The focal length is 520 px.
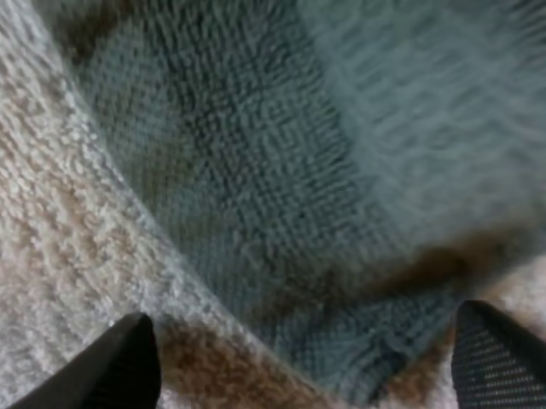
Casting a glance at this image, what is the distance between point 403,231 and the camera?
0.102 metres

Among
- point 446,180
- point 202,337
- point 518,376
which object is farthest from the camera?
point 202,337

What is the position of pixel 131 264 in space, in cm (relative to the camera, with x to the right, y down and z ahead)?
(-3.5, 1.2, 11.9)

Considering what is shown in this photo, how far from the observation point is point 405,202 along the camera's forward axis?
101mm

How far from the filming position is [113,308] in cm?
12.2

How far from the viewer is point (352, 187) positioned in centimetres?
10.1

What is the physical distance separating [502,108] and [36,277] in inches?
4.25

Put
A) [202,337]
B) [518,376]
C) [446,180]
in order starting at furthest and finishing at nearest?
[202,337], [446,180], [518,376]

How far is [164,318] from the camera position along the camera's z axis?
0.123m

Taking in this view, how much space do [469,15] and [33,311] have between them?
11.5 centimetres

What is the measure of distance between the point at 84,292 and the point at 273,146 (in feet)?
0.193

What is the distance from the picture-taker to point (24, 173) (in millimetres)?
113

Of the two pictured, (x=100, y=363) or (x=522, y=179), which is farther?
(x=522, y=179)

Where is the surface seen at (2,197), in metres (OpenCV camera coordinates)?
(-0.061, -0.004, 0.114)

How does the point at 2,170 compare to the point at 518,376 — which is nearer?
the point at 518,376

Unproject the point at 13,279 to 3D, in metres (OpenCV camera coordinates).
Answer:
(-0.062, 0.015, 0.120)

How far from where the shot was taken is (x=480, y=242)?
4.10 inches

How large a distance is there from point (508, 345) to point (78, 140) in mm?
91

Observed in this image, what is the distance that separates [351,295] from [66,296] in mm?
66

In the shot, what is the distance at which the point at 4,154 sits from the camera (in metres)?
0.111

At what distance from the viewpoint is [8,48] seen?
105 mm
